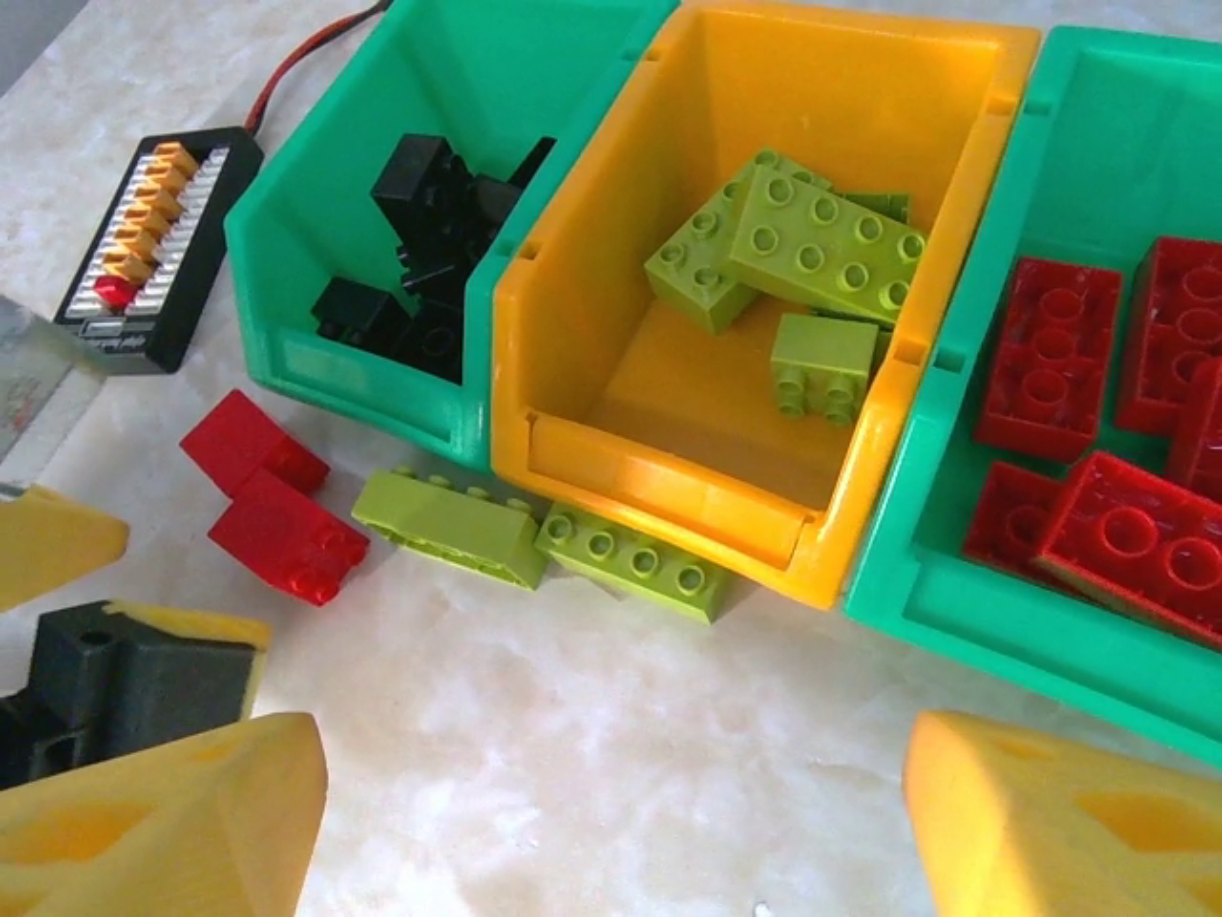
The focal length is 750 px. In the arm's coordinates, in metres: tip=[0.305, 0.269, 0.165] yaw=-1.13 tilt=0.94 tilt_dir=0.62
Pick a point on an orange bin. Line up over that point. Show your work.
Orange bin: at (667, 486)
Spot straight below the gripper: (733, 805)
Gap right in the image ~ -0.009 m
Gap up in the image ~ 0.087 m
Image right, in the arm's axes = (cos(yaw), sin(yaw)) = (cos(-1.13), sin(-1.13)) = (0.427, -0.904)
Image up, in the arm's axes = (-sin(yaw), cos(yaw)) = (0.904, 0.427)
Move = gap right * image right + gap up * image up = -0.009 * (0.427, -0.904) + 0.087 * (0.904, 0.427) = (0.075, 0.045) m
Goal = tip + move = (0.305, 0.269) + (0.075, 0.045) = (0.380, 0.314) m
Distance to move = sqrt(0.075**2 + 0.045**2) = 0.087 m
Lined up already (within 0.02 m)? 0.087 >= 0.02, so no
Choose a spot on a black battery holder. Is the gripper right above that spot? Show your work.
Black battery holder: at (165, 239)
Spot straight below the gripper: (733, 805)
Gap right in the image ~ -0.258 m
Gap up in the image ~ 0.259 m
Image right, in the arm's axes = (cos(yaw), sin(yaw)) = (cos(-1.13), sin(-1.13)) = (0.427, -0.904)
Image up, in the arm's axes = (-sin(yaw), cos(yaw)) = (0.904, 0.427)
Move = gap right * image right + gap up * image up = -0.258 * (0.427, -0.904) + 0.259 * (0.904, 0.427) = (0.124, 0.344) m
Goal = tip + move = (0.305, 0.269) + (0.124, 0.344) = (0.429, 0.613) m
Distance to move = sqrt(0.124**2 + 0.344**2) = 0.366 m
Lined up (within 0.02 m)? 0.366 >= 0.02, so no
